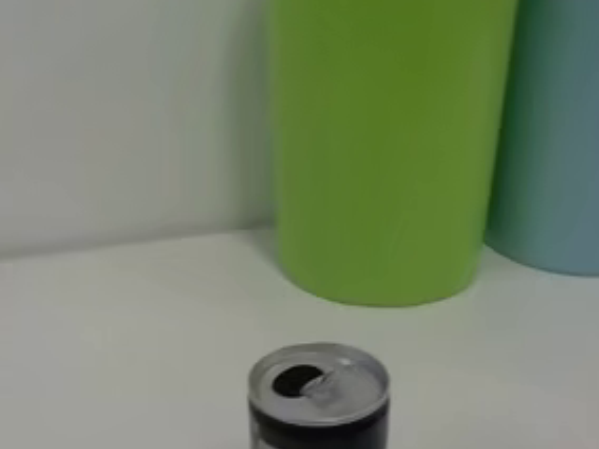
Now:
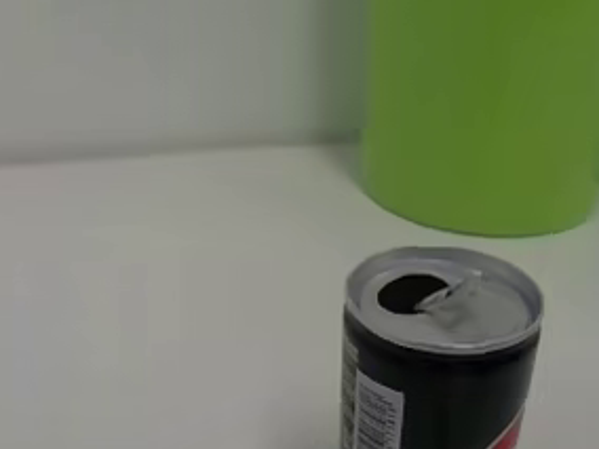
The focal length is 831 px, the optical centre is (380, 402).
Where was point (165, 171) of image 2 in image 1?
[108, 261]
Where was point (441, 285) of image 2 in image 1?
[318, 373]
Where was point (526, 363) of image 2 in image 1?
[381, 425]
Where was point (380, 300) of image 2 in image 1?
[274, 387]
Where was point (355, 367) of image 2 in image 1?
[258, 438]
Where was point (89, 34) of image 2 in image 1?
[37, 150]
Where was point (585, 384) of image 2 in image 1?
[459, 428]
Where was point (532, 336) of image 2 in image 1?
[383, 405]
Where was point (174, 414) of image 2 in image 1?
out of view
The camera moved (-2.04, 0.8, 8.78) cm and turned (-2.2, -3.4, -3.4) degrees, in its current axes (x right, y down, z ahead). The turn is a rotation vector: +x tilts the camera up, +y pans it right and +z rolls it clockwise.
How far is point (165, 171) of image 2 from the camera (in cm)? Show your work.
Match in image 1: (108, 261)
Lens distortion: small
With the camera's turn undone = (108, 261) rotated by (2.2, 3.4, 3.4) degrees = (169, 216)
Disparity in y = 216 - 171 = 45 px
Pixels from centre = 216 - 402 = -186 px
Depth = (focal length × move down - pixels from centre × move ahead) / disparity = (831 × 0.8 - (-186) × 8.78) / 45 = (664.8 - (-1633.08)) / 45 = 2297.88 / 45 = 51.1 cm
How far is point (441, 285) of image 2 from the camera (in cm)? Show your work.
Match in image 1: (318, 373)
Lens distortion: small
With the camera's turn undone = (318, 373) rotated by (2.2, 3.4, 3.4) degrees = (370, 339)
Disparity in x = 370 - 441 = -71 px
Pixels from centre = 370 - 380 = -10 px
Depth = (focal length × move right - pixels from centre × move ahead) / disparity = (831 × (-2.04) - (-10) × 8.78) / (-71) = (-1695.24 - (-87.8)) / (-71) = -1607.44 / (-71) = 22.6 cm
